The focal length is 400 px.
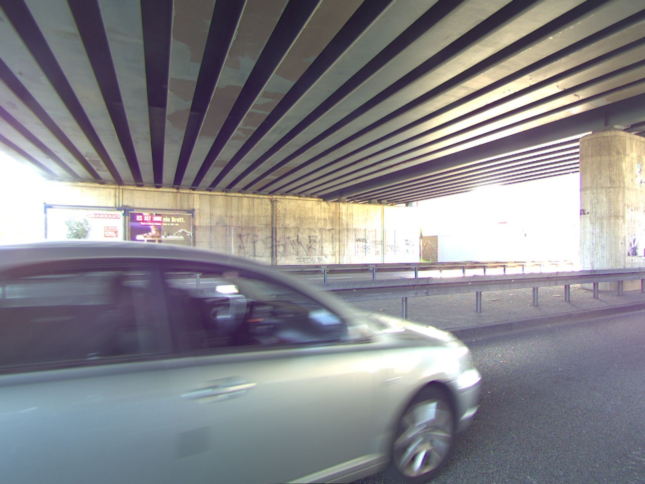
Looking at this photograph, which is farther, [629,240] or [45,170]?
[45,170]

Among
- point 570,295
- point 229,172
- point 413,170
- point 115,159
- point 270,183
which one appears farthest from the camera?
point 270,183

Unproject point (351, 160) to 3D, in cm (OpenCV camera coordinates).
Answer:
(142, -385, 1956)

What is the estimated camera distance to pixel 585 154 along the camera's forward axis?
12.5 m

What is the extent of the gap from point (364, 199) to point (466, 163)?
54.2 ft

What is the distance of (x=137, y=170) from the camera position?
23.7 m

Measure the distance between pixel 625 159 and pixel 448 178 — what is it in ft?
38.7

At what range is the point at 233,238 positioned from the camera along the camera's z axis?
85.7ft

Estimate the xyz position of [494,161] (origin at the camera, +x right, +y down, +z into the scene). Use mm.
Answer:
(8417, -3768, 19555)

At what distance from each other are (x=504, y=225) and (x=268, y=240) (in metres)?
57.8

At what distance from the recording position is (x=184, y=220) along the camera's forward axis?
24.5m

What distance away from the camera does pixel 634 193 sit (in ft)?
42.1

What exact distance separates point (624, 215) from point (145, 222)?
2265 centimetres

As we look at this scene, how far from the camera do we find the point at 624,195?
489 inches

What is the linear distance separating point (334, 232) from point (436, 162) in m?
11.5

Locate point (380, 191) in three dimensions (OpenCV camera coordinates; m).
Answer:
(4.31, -3.59, 29.65)

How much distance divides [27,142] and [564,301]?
59.9 ft

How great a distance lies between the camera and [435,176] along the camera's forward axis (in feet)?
77.6

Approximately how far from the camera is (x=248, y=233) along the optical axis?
87.5 feet

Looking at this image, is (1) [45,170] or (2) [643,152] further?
(1) [45,170]

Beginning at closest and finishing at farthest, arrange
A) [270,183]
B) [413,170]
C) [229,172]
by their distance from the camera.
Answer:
[229,172] < [413,170] < [270,183]

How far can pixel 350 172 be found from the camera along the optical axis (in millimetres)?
21561

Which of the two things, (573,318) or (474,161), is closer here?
(573,318)
